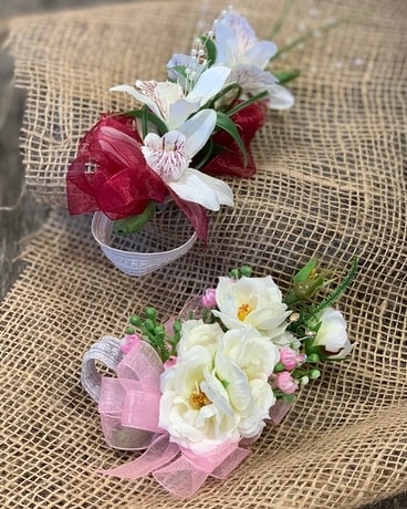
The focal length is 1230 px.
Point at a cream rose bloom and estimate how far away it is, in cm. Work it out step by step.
Position in the image: (218, 391)
Edges: (171, 440), (268, 339)
Apparent size = sqrt((268 - 171)^2 + (440 - 339)^2) = 140 px
Real size: about 7.1 cm
Distance from the camera = focal length * real size / apparent size = 1230 * 7.1 / 140 = 62.4 cm
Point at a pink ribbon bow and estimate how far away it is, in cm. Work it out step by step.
Position in the image: (146, 433)
Edges: (111, 377), (200, 486)
Apparent size = sqrt((200 - 111)^2 + (486 - 377)^2) = 141 px
Real size: about 7.3 cm
Distance from the camera = focal length * real size / apparent size = 1230 * 7.3 / 141 = 63.7 cm
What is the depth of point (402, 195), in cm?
72.8
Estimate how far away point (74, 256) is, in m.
0.759
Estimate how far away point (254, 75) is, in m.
0.725
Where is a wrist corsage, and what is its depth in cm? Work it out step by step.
Position in the image: (215, 372)
Edges: (108, 443), (356, 268)
Apparent size = sqrt((356 - 108)^2 + (443 - 268)^2) = 304 px
Real size: about 15.8 cm
Distance from the camera = focal length * real size / apparent size = 1230 * 15.8 / 304 = 63.9 cm
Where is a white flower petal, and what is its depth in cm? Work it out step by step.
Position in the image: (200, 189)
Edges: (168, 183), (228, 200)
Apparent size = sqrt((228 - 168)^2 + (200 - 183)^2) = 62 px
Real size: about 3.4 cm
Distance from the camera = focal length * real size / apparent size = 1230 * 3.4 / 62 = 67.5 cm
